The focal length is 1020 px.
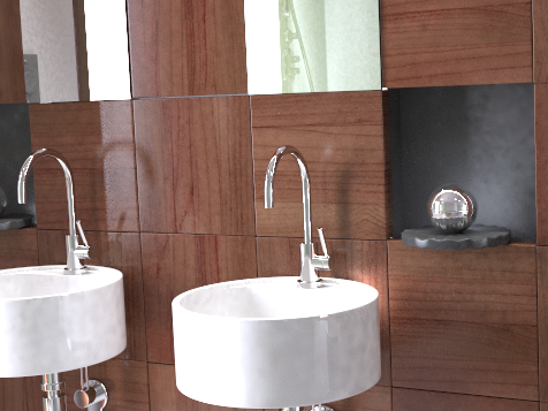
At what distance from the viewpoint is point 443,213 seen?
203 cm

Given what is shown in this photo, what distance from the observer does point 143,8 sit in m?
2.37

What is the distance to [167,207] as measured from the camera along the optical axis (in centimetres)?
241

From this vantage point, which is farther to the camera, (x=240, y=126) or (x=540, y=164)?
(x=240, y=126)

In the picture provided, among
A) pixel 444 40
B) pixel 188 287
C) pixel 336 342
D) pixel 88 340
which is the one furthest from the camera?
pixel 188 287

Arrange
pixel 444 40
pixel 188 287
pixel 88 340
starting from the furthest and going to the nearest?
pixel 188 287 → pixel 88 340 → pixel 444 40

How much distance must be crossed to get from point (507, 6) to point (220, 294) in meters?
0.85

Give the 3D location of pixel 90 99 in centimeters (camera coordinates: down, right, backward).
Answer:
(-26, -44, -247)

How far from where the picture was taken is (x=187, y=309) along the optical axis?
2.12 meters

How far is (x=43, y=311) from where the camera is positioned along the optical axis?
2164 millimetres

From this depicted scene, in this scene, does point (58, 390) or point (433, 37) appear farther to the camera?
point (58, 390)

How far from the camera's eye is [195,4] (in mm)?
2303

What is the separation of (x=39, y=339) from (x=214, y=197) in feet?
1.64

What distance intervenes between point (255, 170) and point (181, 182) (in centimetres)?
20

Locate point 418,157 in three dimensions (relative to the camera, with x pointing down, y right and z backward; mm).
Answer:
(-106, 316, -2223)

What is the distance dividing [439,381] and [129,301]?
79cm

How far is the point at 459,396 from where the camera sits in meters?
2.12

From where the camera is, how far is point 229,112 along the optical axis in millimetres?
2297

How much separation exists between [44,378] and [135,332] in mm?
238

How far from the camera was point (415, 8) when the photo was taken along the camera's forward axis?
2067 mm

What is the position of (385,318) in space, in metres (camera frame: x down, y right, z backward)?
(0.24, 0.24, -2.18)

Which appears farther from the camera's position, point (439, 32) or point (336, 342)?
point (439, 32)

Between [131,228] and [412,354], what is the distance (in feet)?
2.45
